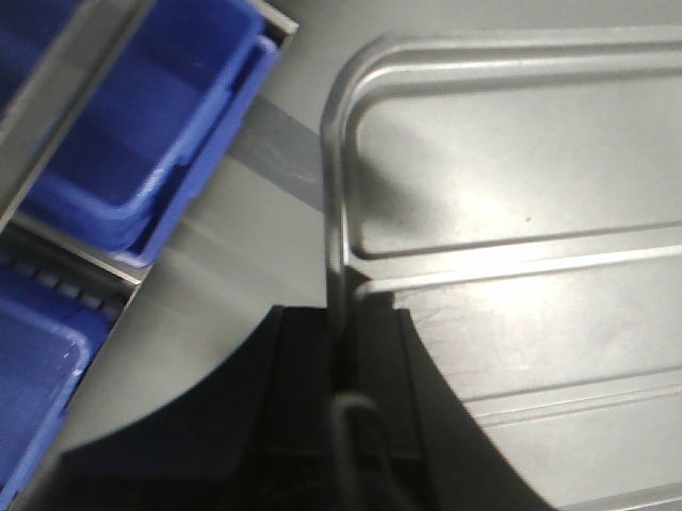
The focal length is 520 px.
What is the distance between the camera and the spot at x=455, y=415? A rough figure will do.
Maybe 0.08 m.
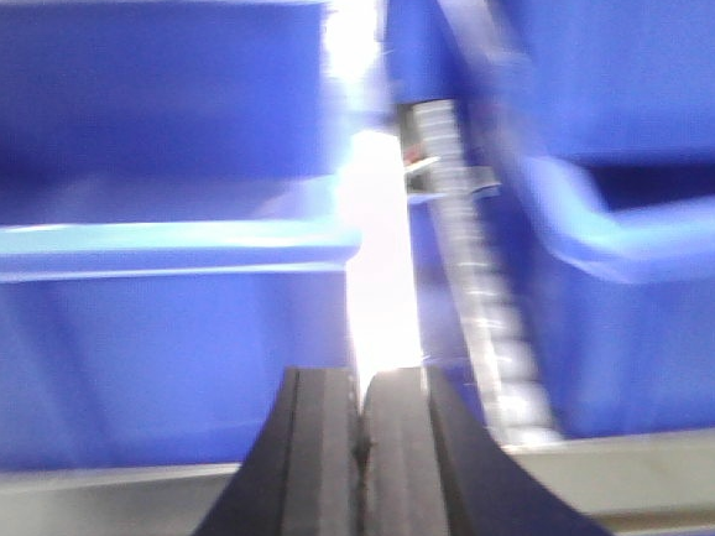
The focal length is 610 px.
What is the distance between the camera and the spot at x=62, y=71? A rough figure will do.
Maybe 0.54 m.
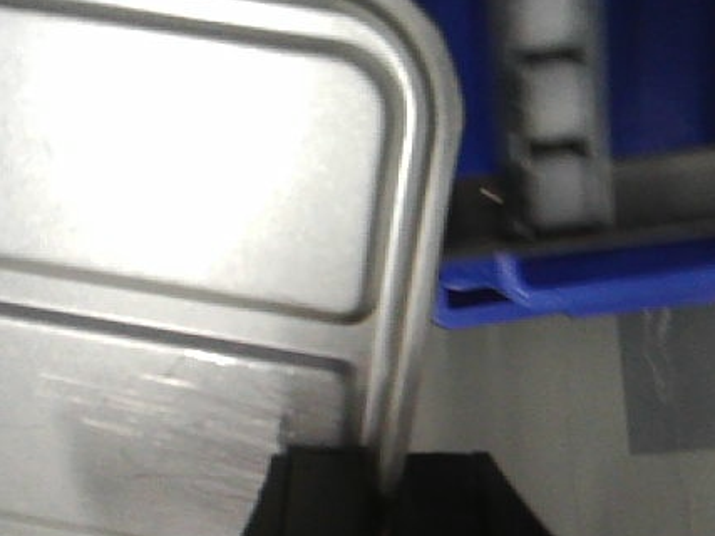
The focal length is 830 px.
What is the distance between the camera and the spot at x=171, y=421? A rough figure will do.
Maybe 0.12 m.
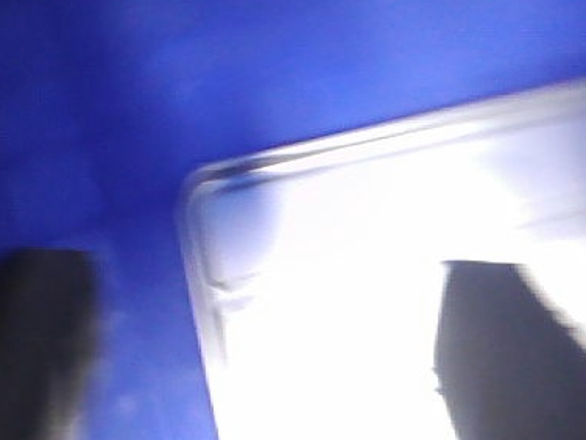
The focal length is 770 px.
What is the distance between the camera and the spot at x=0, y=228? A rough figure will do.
Maybe 0.30 m.
